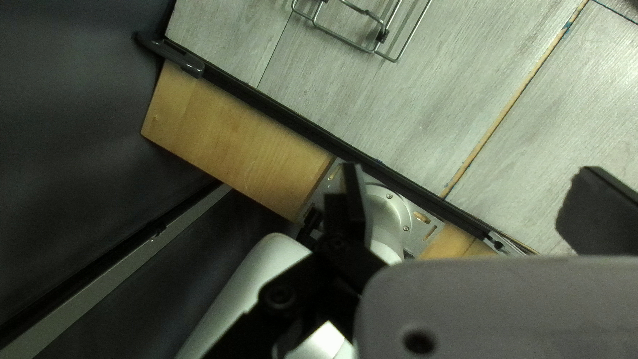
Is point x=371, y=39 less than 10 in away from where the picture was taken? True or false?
False.
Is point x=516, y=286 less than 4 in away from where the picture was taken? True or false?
True.
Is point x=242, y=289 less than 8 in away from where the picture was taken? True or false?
False.
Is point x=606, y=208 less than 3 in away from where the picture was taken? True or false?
False.
